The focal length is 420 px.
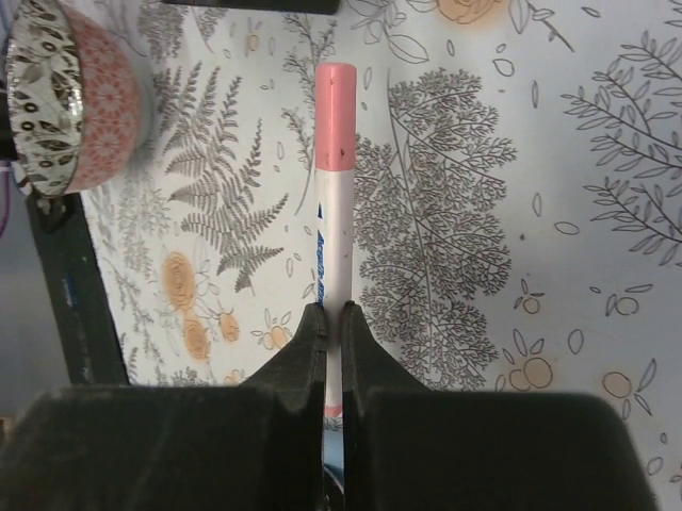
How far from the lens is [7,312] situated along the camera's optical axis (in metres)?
0.549

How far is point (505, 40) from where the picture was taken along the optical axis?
0.142 meters

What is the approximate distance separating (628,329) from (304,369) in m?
0.108

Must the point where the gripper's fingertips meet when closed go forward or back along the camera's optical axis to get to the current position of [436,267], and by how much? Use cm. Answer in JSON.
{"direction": "forward", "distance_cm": 2.0}

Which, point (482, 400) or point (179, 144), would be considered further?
point (179, 144)

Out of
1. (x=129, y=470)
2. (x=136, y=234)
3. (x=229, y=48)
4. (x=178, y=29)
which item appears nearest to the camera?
(x=129, y=470)

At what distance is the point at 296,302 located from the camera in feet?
0.719

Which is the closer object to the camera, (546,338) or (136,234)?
(546,338)

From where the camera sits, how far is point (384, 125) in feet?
0.574

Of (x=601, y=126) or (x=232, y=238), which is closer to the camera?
(x=601, y=126)

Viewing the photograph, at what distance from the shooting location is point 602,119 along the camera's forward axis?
0.129m

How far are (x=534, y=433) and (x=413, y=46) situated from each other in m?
0.163

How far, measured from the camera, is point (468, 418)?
0.109ft

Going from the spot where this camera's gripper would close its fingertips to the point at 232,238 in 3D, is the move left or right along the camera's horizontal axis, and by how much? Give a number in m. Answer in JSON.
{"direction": "left", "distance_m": 0.062}

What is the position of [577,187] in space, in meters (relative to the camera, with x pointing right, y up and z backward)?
(0.077, 0.024, -0.135)

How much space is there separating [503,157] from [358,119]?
66mm

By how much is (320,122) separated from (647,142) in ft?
0.318

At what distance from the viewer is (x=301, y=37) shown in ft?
0.641

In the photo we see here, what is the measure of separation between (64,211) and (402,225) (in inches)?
13.71

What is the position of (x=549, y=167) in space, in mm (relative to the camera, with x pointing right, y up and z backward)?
(70, 31, -139)

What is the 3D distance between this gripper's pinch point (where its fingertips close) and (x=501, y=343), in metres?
0.063

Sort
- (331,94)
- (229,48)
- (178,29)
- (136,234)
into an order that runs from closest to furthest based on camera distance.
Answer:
(331,94), (229,48), (178,29), (136,234)

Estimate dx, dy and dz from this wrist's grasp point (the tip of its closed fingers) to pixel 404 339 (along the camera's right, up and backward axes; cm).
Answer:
(2.9, -1.5, -3.3)

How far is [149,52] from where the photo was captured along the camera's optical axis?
0.273m

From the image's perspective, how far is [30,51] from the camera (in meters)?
0.220

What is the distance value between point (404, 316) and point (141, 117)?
21.1 centimetres

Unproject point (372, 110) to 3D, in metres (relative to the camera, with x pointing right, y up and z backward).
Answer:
(0.013, 0.064, -0.177)
